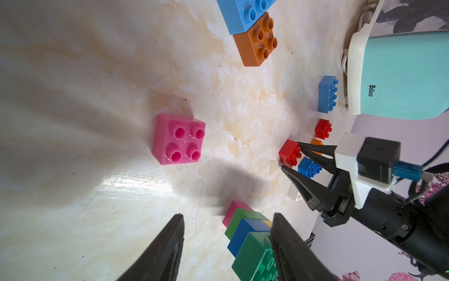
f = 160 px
Prompt: From the camera's viewpoint, would 'go left of the loose pink brick at (179, 139)' be a good hint for finding the small red brick at (289, 151)?
Response: no

Prompt: Does the loose pink brick at (179, 139) fail to be nearer the lens than the small red brick at (289, 151)?
Response: no

Prompt: A guess about which side of the small red brick at (289, 151) the loose pink brick at (179, 139) is on turned out correct. Which side was guessed, right or left?
Response: left

